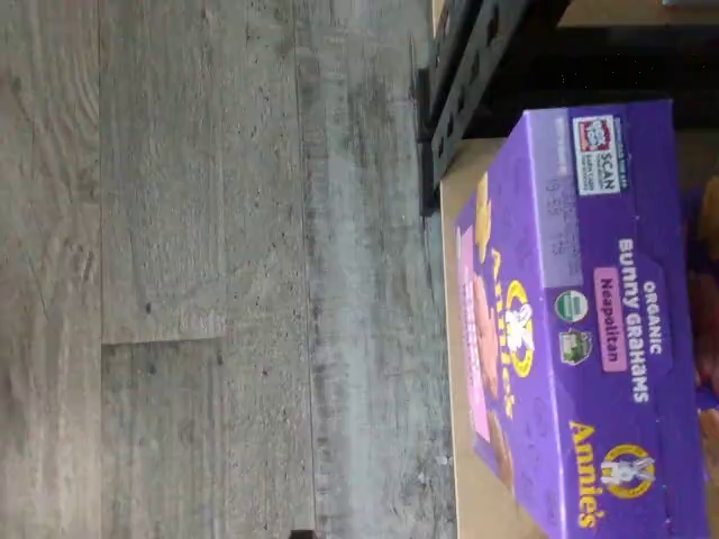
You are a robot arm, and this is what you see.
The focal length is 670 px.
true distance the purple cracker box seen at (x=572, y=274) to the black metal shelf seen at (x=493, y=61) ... 0.096 m.
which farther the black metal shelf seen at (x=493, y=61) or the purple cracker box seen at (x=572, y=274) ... The black metal shelf.
